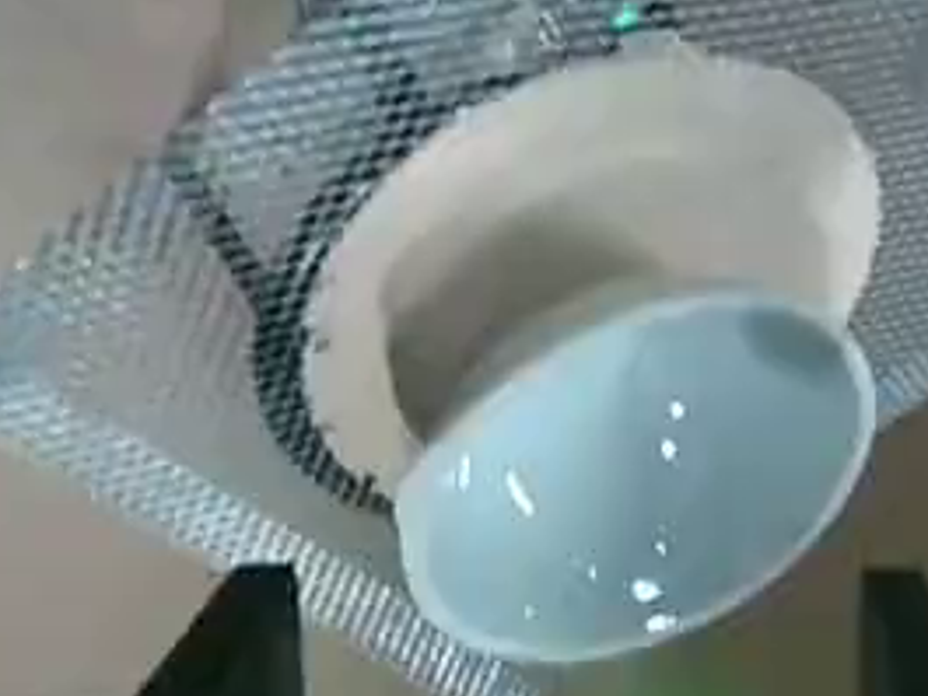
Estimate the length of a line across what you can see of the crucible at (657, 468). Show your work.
Actual size ≈ 6.6 cm
Edge pixels: (406, 580), (870, 374)
Size in pixels = √((870 - 406)² + (580 - 374)²) = 508 px
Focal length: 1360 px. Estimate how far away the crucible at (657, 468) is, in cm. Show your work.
Depth = focal length × actual size / size in pixels = 1360 × 6.6 / 508 = 17.7 cm
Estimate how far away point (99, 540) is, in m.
0.353
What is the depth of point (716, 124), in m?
0.174
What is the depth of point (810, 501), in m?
0.194
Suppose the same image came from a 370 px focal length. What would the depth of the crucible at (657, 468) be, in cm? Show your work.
Depth = focal length × actual size / size in pixels = 370 × 6.6 / 508 = 4.8 cm
